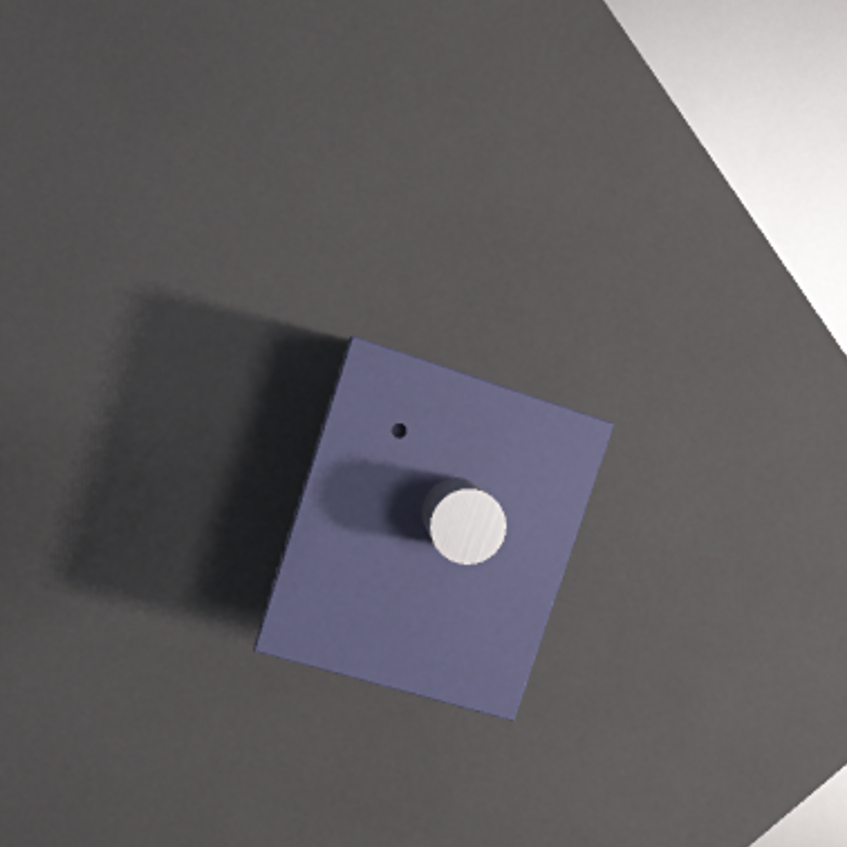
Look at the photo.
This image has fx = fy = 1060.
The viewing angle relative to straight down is 6 degrees.
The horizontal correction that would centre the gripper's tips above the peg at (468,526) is 12 mm.
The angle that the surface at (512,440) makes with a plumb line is 90 degrees.
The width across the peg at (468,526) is 18 mm.
